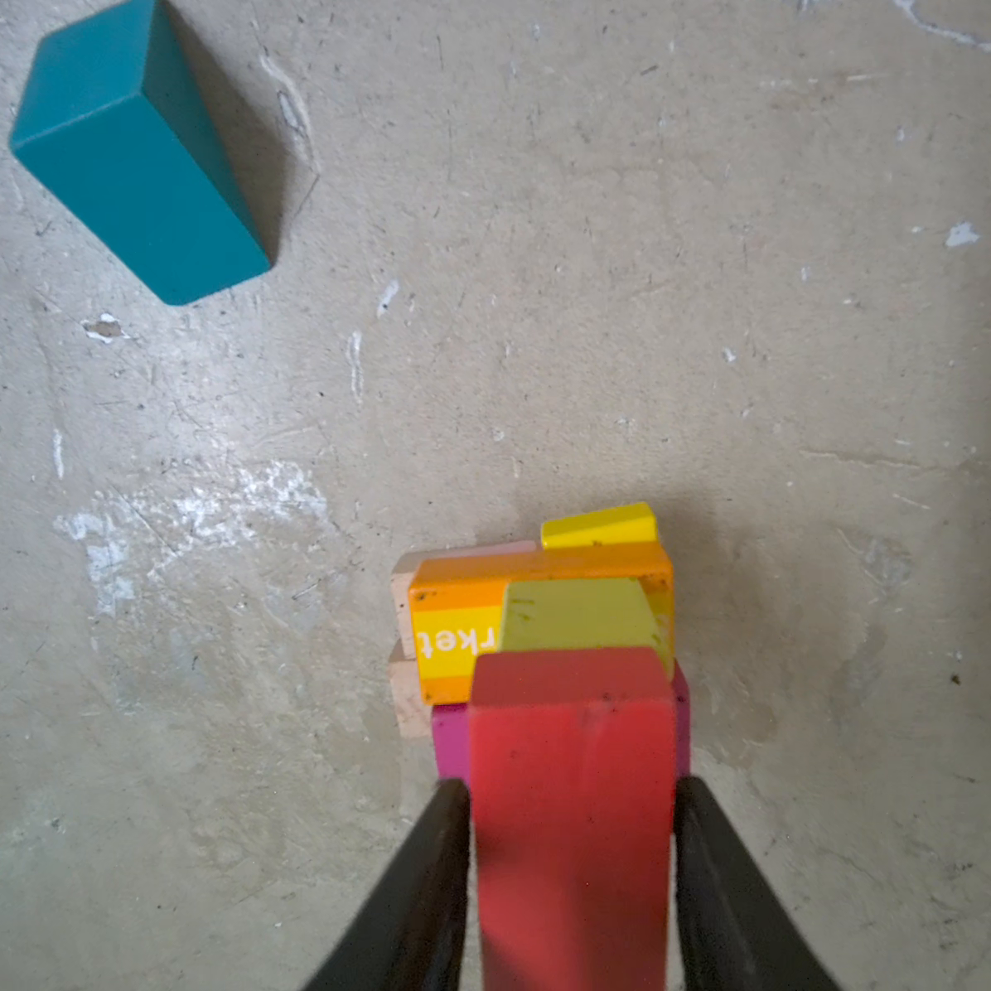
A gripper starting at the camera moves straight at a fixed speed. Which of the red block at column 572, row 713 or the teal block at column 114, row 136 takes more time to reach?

The teal block.

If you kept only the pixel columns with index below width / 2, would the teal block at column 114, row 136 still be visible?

Yes.

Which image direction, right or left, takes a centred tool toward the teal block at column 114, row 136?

Left.

